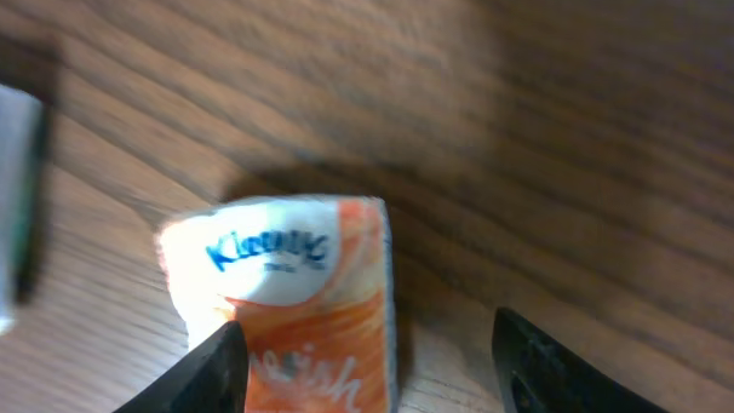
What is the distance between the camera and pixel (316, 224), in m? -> 0.089
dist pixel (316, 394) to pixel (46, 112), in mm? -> 122
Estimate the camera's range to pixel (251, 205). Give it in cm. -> 9.0
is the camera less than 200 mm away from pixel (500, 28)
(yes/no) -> Yes.
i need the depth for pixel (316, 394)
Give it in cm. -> 9.3
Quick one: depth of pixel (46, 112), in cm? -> 12.3
